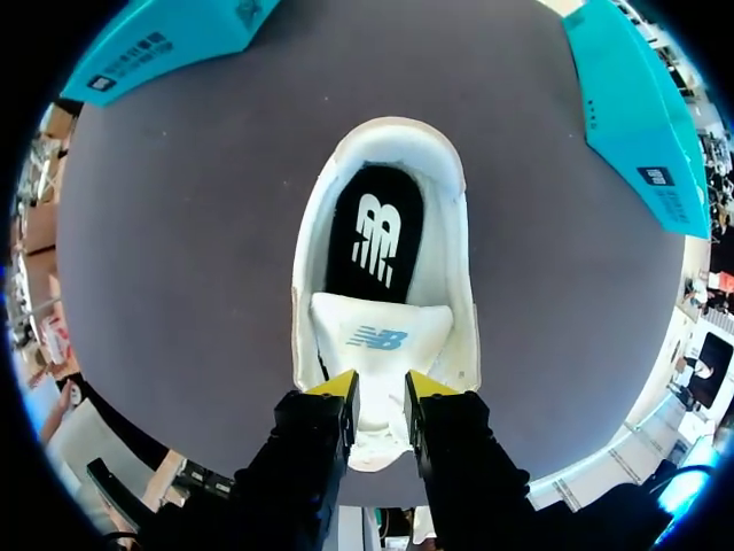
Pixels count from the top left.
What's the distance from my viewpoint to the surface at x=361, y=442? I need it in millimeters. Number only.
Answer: 146
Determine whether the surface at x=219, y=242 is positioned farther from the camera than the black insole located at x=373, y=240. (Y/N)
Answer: Y
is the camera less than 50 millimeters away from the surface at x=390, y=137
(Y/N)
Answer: N
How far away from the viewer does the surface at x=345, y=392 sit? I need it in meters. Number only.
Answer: 0.086
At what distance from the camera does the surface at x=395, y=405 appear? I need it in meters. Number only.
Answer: 0.133
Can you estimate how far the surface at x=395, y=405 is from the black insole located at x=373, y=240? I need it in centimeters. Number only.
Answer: 10.4
